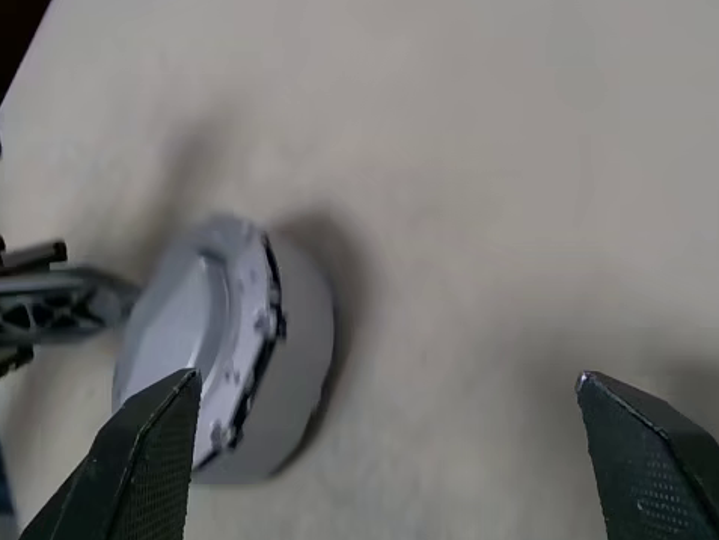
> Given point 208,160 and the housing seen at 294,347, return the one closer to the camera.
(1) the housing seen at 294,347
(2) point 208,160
1
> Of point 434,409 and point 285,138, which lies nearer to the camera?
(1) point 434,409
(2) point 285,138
1
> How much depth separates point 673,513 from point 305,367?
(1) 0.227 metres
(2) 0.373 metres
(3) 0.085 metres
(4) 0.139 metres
3
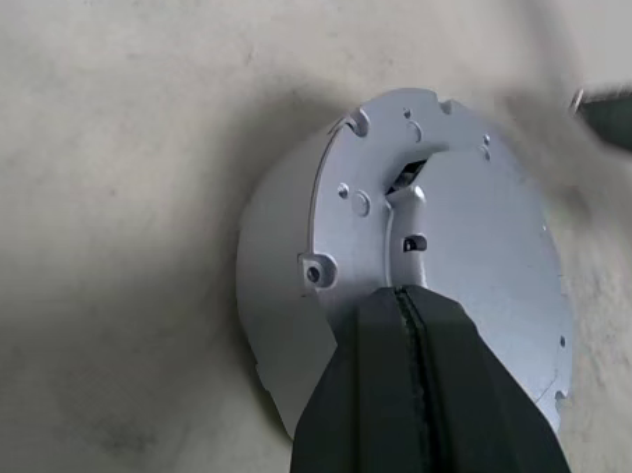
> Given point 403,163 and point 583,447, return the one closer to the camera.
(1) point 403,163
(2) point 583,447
1
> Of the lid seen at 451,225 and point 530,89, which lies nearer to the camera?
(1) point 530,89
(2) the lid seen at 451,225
2
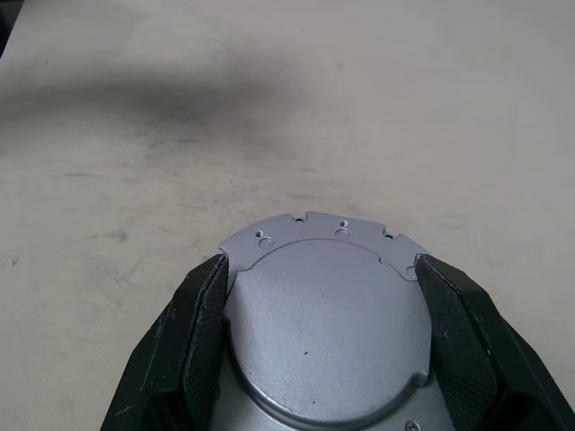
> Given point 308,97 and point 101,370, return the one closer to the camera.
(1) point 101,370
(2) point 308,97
1
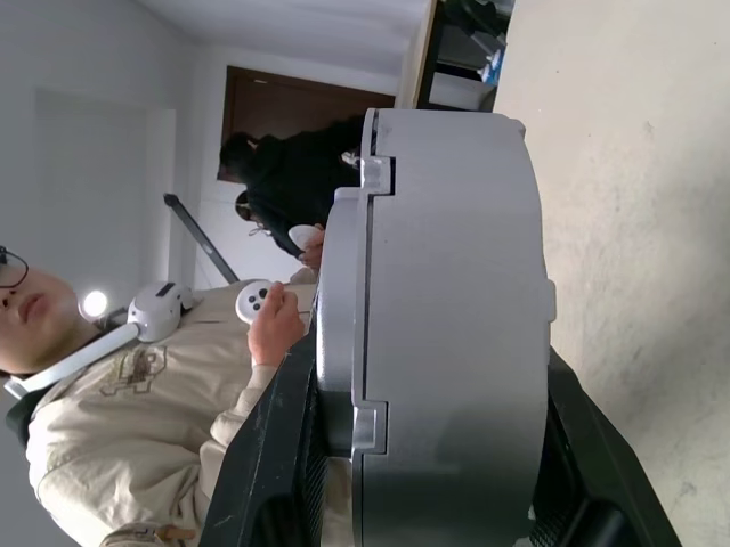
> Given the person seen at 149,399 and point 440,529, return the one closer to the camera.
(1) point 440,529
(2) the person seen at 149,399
1
